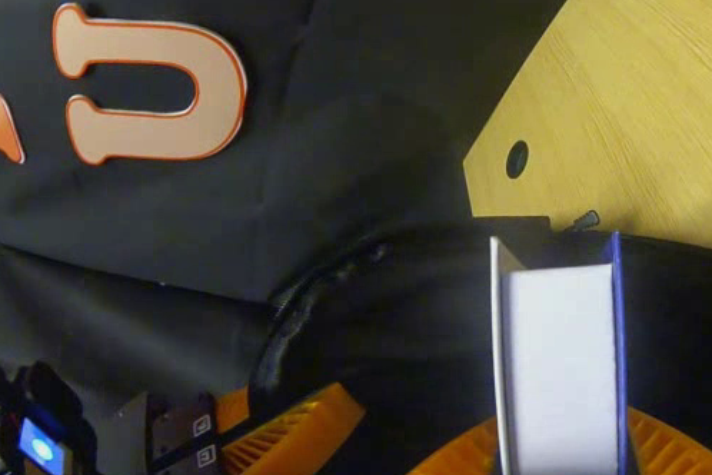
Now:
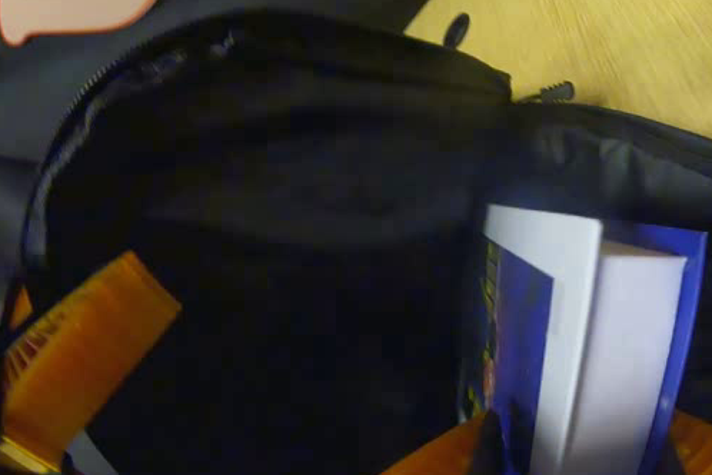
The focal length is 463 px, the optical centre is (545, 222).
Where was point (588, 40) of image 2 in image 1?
[634, 167]
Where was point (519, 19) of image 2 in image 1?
[573, 147]
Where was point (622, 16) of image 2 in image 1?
[657, 143]
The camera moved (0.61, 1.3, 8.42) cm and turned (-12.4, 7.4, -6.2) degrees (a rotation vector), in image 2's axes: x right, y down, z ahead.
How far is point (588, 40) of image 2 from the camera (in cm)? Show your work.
Match in image 1: (634, 167)
Lens distortion: too large to triangulate
Estimated depth: about 33.2 cm
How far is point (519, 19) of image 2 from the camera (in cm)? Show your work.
Match in image 1: (573, 147)
Lens distortion: too large to triangulate
Estimated depth: about 40.4 cm
